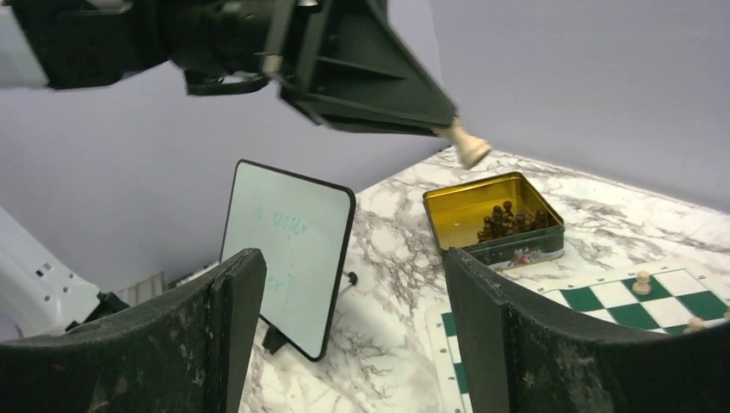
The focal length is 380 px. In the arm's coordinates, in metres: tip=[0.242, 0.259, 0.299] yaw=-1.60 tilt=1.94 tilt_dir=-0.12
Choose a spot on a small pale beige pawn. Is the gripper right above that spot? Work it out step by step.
Small pale beige pawn: pixel (642, 287)
Where the gripper would land: below the image
Error right in the image ≈ 0.270 m
Error up in the image ≈ 0.212 m
Image right, in the arm's axes = (cos(yaw), sin(yaw)) = (cos(-1.60), sin(-1.60)) = (-0.029, -1.000)
Image up, in the arm's axes = (-sin(yaw), cos(yaw)) = (1.000, -0.029)
Move = error right × image right + error up × image up = 0.270 × (-0.029, -1.000) + 0.212 × (1.000, -0.029) = (0.204, -0.276) m
Goal = tip + move = (0.242, 0.259) + (0.204, -0.276) = (0.446, -0.017) m
Distance to move = √(0.204² + (-0.276)²) = 0.343 m
Lined up (within 0.02 m)? 0.343 ≥ 0.02, so no
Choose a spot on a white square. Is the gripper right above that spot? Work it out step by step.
White square: pixel (667, 311)
Where the gripper would land: below the image
Error right in the image ≈ 0.278 m
Error up in the image ≈ 0.181 m
Image right, in the arm's axes = (cos(yaw), sin(yaw)) = (cos(-1.60), sin(-1.60)) = (-0.029, -1.000)
Image up, in the arm's axes = (-sin(yaw), cos(yaw)) = (1.000, -0.029)
Move = error right × image right + error up × image up = 0.278 × (-0.029, -1.000) + 0.181 × (1.000, -0.029) = (0.173, -0.283) m
Goal = tip + move = (0.242, 0.259) + (0.173, -0.283) = (0.415, -0.024) m
Distance to move = √(0.173² + (-0.283)²) = 0.332 m
Lined up (within 0.02 m)? 0.332 ≥ 0.02, so no
